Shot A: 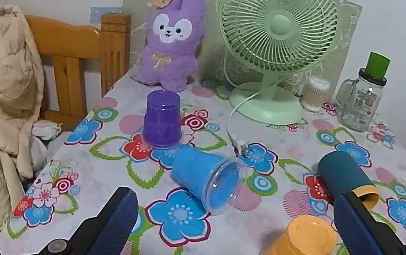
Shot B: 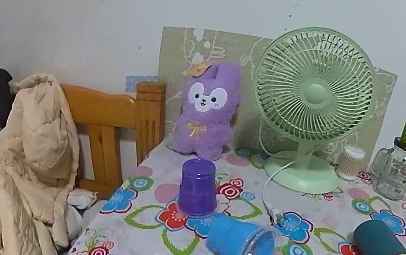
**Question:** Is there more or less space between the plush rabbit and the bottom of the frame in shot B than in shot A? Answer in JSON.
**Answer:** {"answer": "less"}

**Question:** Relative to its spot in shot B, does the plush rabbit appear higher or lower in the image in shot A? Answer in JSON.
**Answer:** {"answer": "higher"}

